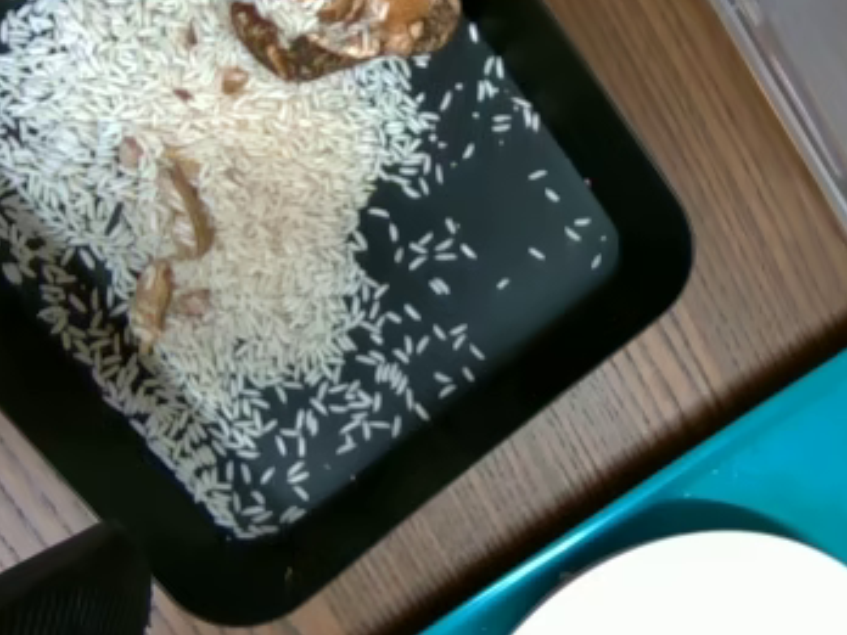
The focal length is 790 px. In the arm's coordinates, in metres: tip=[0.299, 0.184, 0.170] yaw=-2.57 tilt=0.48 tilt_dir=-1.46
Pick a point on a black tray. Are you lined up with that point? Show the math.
Black tray: pixel (242, 580)
Where the gripper would land: (407, 370)
Gap right in the image ~ -0.052 m
Gap up in the image ~ -0.062 m
Image right, in the arm's axes = (cos(yaw), sin(yaw)) = (cos(-2.57), sin(-2.57)) = (-0.841, -0.541)
Image up, in the arm's axes = (-sin(yaw), cos(yaw)) = (0.541, -0.841)
Move = gap right * image right + gap up * image up = -0.052 * (-0.841, -0.541) + (-0.062) * (0.541, -0.841) = (0.010, 0.080) m
Goal = tip + move = (0.299, 0.184) + (0.010, 0.080) = (0.309, 0.264) m
Distance to move = sqrt(0.010**2 + 0.080**2) = 0.081 m
Lined up (within 0.02 m)? 0.081 >= 0.02, so no
